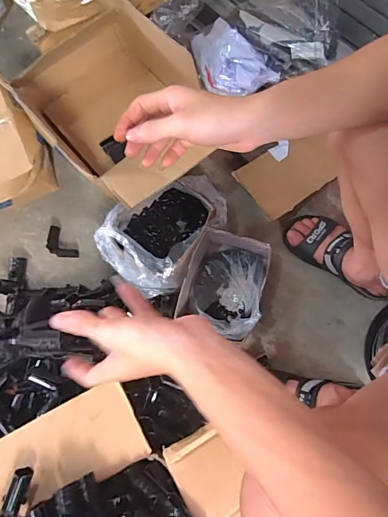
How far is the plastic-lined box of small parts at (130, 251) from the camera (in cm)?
80.1
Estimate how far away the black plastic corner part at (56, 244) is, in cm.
83.9
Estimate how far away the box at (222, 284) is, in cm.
76.8
